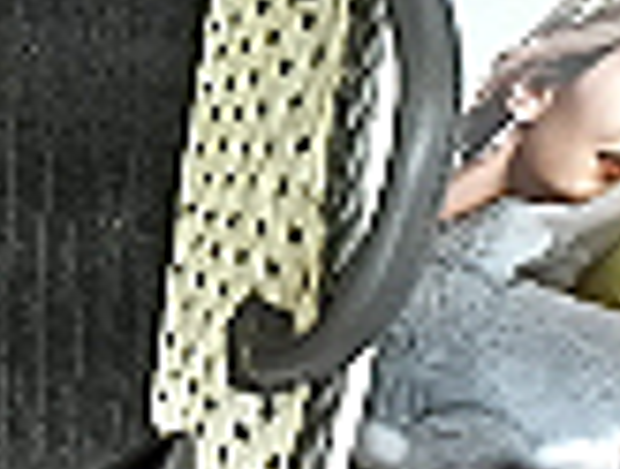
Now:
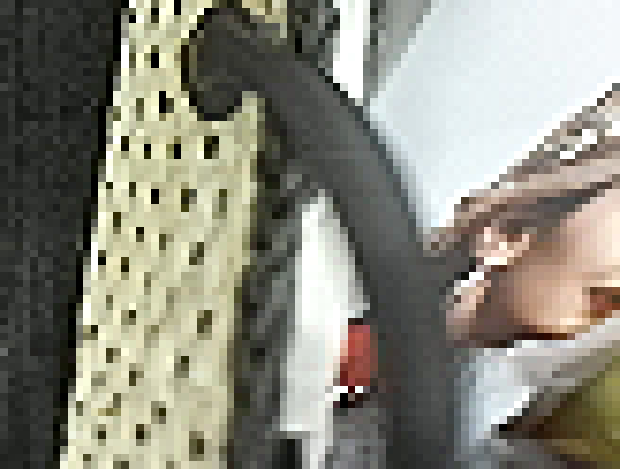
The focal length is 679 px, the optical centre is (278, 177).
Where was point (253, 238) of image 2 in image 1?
[347, 59]
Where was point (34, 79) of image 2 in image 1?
[141, 5]
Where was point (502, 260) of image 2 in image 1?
[529, 116]
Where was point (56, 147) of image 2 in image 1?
[158, 61]
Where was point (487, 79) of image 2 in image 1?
out of view
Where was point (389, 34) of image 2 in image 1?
out of view
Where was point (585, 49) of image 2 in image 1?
out of view
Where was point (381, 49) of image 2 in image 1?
out of view
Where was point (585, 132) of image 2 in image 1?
out of view
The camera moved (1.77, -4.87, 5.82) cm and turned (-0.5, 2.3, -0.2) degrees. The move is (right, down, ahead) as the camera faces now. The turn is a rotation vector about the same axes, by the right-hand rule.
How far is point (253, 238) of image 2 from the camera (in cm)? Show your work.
Same point in image 1: (347, 59)
Lens distortion: small
Corrected for the turn = (347, 59) rotated by (0.5, -2.3, 0.2) degrees = (320, 53)
Disparity in y = 53 − 238 = -185 px
Pixels from centre = 53 − 177 = -124 px
Depth = (focal length × move down − pixels from centre × move ahead) / disparity = (679 × (-4.87) − (-124) × 5.82) / (-185) = (-3306.73 − (-721.68)) / (-185) = -2585.05 / (-185) = 14.0 cm
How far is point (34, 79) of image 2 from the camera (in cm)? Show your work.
Same point in image 1: (141, 5)
Lens distortion: small
Corrected for the turn = (141, 5) rotated by (0.5, -2.3, 0.2) degrees = (113, -3)
Disparity in y = -3 − 79 = -82 px
Pixels from centre = -3 − 177 = -180 px
Depth = (focal length × move down − pixels from centre × move ahead) / disparity = (679 × (-4.87) − (-180) × 5.82) / (-82) = (-3306.73 − (-1047.6)) / (-82) = -2259.13 / (-82) = 27.6 cm
